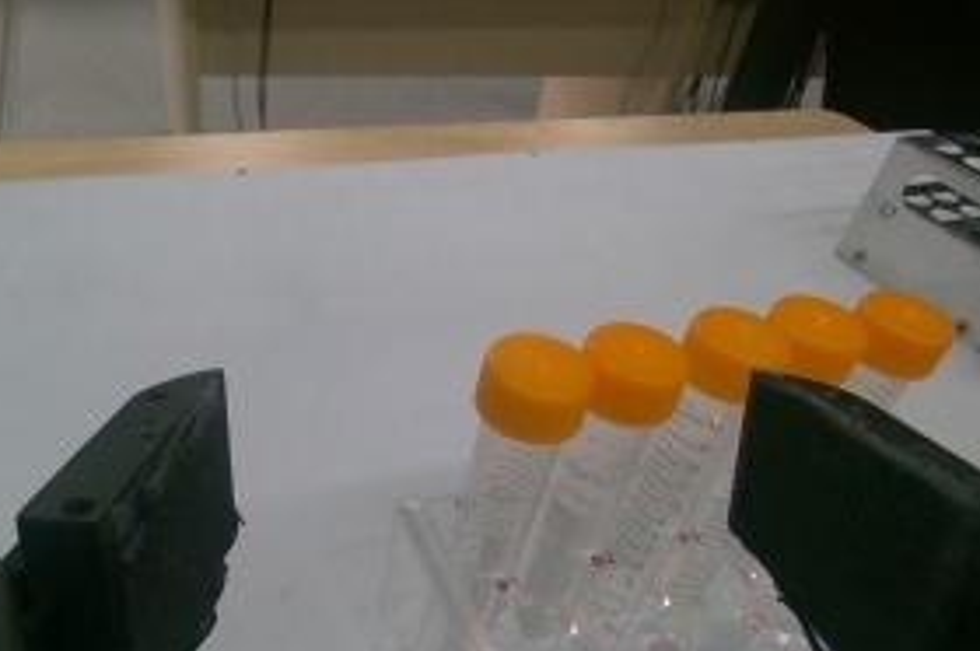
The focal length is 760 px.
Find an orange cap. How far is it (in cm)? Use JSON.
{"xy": [537, 369], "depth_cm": 13.8}
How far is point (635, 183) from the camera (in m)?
0.496
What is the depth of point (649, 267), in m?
0.416
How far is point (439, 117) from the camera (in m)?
2.344
